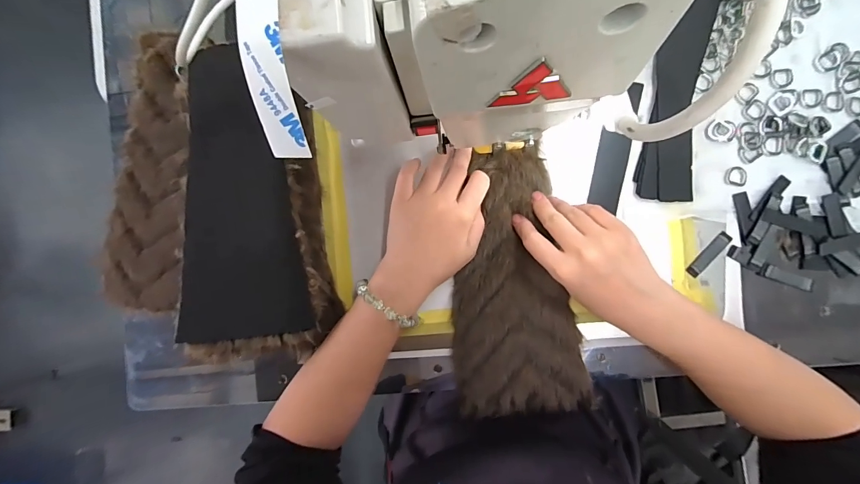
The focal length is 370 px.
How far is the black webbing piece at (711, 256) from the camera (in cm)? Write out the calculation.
Endpoints: (728, 234), (689, 274)
Actual size ≈ 5.4 cm
Size in pixels = √((728 - 689)² + (274 - 234)²) = 56 px
Distance = focal length · actual size / size in pixels = 370 · 5.4 / 56 = 35.7 cm
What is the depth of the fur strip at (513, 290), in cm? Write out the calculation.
Endpoints: (481, 153), (529, 412)
Actual size ≈ 24.8 cm
Size in pixels = √((529 - 481)² + (412 - 153)²) = 263 px
Distance = focal length · actual size / size in pixels = 370 · 24.8 / 263 = 34.9 cm
